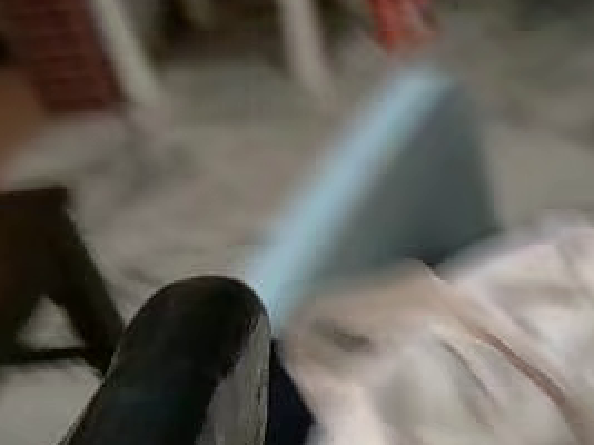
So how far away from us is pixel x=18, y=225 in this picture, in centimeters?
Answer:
About 88.1cm.
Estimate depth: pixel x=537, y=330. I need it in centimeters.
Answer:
About 33.1cm.
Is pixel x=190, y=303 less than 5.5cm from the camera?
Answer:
No.
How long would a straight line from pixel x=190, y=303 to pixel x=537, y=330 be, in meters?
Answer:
About 0.263m.
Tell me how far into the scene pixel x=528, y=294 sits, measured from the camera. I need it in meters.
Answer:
About 0.354m.
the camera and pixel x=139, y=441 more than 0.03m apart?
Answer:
Yes.
